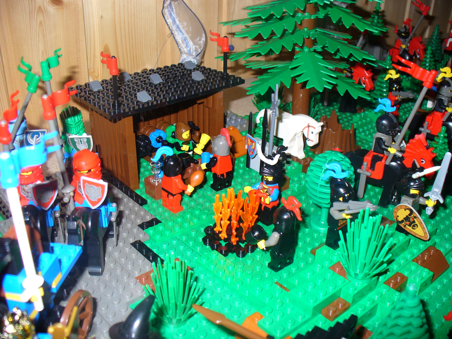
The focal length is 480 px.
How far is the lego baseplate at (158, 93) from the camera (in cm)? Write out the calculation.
Endpoints: (70, 89), (244, 80)
Actual size ~ 14.4 cm
Size in the image = sqrt((244 - 70)**2 + (89 - 80)**2) = 174 px
Distance = focal length * actual size / size in the image = 480 * 14.4 / 174 = 39.7 cm
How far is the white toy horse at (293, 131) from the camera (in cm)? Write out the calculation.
Endpoints: (257, 115), (317, 143)
Actual size ~ 5.5 cm
Size in the image = sqrt((317 - 257)**2 + (143 - 115)**2) = 66 px
Distance = focal length * actual size / size in the image = 480 * 5.5 / 66 = 40.0 cm
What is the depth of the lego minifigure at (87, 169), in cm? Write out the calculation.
Endpoints: (85, 149), (81, 203)
Actual size ~ 3.2 cm
Size in the image = sqrt((85 - 81)**2 + (203 - 149)**2) = 54 px
Distance = focal length * actual size / size in the image = 480 * 3.2 / 54 = 28.4 cm
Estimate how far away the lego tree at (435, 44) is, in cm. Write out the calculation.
Endpoints: (435, 25), (441, 67)
Actual size ~ 6.4 cm
Size in the image = sqrt((441 - 435)**2 + (67 - 25)**2) = 42 px
Distance = focal length * actual size / size in the image = 480 * 6.4 / 42 = 73.1 cm
